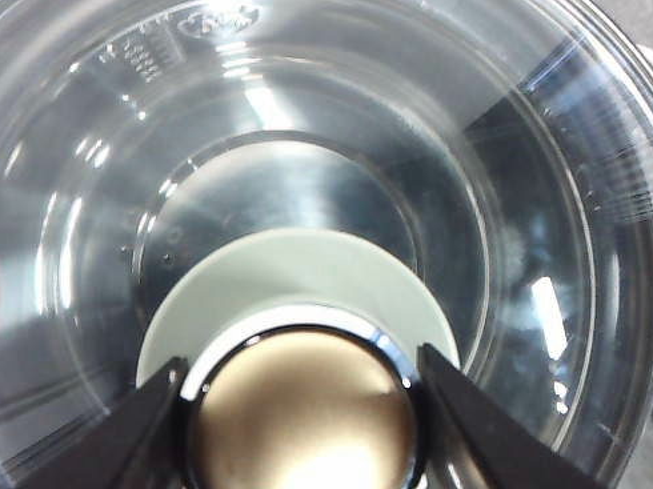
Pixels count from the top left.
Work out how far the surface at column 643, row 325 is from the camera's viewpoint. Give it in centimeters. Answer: Estimated at 18.7 cm.
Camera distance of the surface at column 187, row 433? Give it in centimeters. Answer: Roughly 9.6 cm.
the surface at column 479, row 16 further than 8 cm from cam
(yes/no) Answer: yes
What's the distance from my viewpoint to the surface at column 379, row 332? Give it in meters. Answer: Roughly 0.099 m from the viewpoint.
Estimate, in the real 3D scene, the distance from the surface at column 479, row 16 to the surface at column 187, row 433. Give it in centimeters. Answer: I'd say 14.3 cm.
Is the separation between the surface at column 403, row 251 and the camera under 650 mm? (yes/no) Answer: yes
